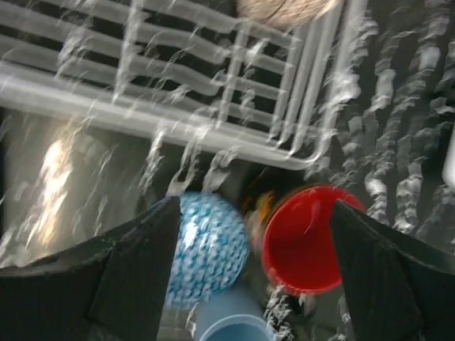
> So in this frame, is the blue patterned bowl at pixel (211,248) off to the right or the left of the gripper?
left
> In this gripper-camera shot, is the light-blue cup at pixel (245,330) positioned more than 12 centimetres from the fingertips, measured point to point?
yes
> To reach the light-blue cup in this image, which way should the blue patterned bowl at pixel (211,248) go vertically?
down
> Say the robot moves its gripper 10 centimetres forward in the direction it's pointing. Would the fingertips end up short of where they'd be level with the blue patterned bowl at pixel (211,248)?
no
